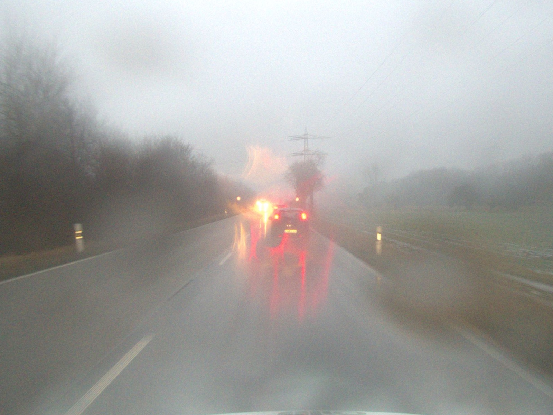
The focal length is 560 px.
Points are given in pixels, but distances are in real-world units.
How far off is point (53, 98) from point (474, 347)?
2091 cm

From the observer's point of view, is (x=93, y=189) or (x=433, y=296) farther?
(x=93, y=189)

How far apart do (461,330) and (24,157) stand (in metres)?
19.9

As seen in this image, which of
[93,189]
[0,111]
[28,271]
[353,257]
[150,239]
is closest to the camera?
[28,271]

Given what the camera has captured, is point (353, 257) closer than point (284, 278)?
Yes

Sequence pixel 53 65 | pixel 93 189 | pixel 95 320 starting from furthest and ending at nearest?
pixel 93 189, pixel 53 65, pixel 95 320

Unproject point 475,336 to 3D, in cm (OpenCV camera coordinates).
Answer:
(241, 149, 669)

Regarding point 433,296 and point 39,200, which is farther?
point 39,200

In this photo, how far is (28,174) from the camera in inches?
864

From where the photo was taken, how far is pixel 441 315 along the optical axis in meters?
8.01

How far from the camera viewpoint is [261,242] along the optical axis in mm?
22719

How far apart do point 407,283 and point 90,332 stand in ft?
22.9

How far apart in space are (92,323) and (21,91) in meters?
17.9

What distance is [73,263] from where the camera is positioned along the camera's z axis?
48.5 ft

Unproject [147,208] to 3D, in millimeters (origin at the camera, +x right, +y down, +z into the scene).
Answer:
(-9797, 77, 42649)

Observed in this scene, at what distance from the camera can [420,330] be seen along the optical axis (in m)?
6.87

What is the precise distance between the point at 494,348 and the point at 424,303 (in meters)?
3.04

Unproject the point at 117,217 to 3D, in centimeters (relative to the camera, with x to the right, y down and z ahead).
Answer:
(-962, 57, 3411)

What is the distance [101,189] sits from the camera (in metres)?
30.2

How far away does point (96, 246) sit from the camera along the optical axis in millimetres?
17593

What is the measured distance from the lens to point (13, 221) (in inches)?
845

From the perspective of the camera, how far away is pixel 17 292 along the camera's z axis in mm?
9804

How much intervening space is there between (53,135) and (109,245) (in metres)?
6.51
